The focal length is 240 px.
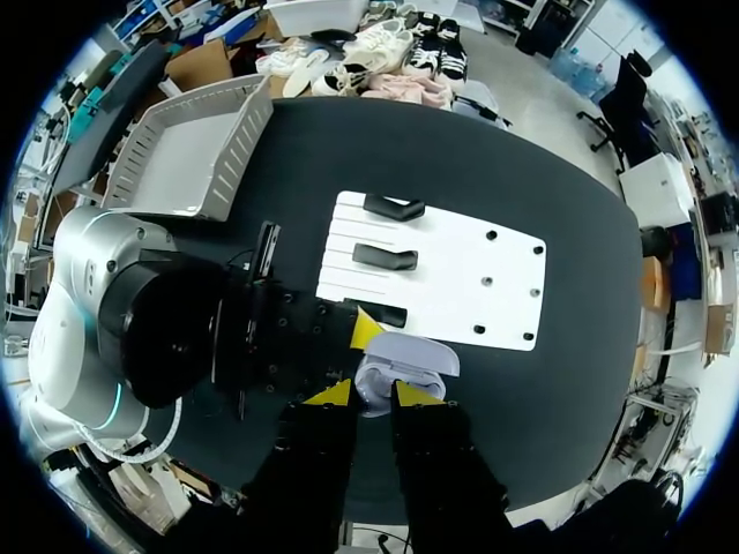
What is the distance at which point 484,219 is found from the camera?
296mm

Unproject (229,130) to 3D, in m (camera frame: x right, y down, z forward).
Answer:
(-0.180, -0.197, 0.214)

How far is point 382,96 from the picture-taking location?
48.8 cm

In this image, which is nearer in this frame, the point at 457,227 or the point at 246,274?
the point at 246,274

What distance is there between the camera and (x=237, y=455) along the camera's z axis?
276 mm

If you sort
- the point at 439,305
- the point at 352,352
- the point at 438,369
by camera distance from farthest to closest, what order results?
the point at 439,305 > the point at 352,352 > the point at 438,369

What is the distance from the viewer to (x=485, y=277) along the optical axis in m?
0.275

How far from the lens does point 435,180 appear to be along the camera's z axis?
0.976ft

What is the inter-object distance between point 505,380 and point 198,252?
1.571 feet

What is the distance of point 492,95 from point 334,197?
5.649 feet

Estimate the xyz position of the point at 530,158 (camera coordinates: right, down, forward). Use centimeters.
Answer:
(26.1, -22.0, 30.3)

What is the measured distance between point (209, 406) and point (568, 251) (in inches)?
24.16

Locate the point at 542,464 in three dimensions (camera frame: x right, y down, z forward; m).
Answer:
(0.312, 0.326, 0.283)

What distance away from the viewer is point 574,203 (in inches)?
11.84

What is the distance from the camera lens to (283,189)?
0.969 feet

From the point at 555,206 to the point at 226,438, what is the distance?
643mm

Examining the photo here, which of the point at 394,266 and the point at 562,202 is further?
the point at 562,202

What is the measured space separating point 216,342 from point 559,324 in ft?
1.354

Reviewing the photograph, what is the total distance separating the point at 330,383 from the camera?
13.9 centimetres

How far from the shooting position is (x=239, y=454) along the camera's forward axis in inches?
10.87

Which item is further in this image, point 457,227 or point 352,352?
point 457,227

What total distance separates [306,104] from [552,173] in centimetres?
43.2

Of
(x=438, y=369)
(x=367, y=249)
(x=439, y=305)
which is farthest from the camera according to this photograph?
(x=439, y=305)
